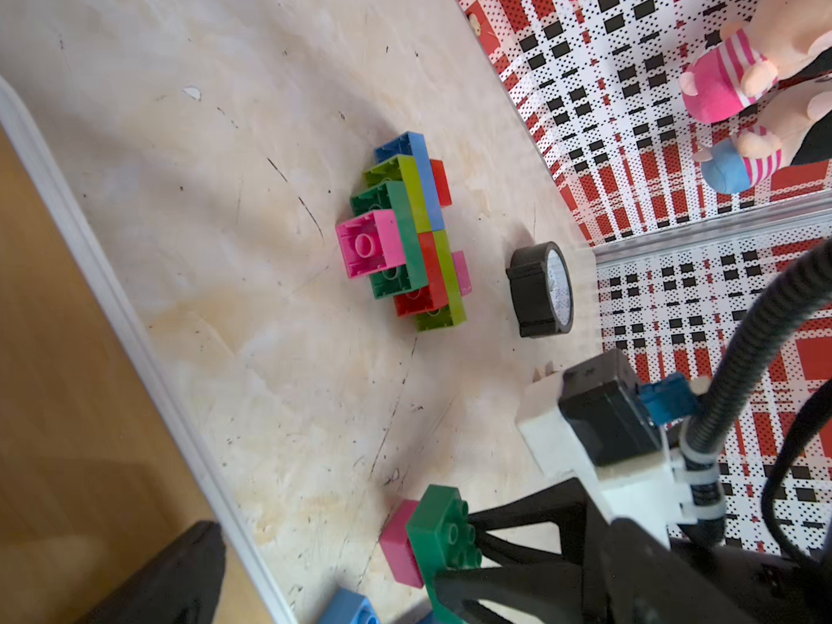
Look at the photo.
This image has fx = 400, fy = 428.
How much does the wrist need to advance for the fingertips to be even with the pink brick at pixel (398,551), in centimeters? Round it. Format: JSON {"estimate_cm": 9}
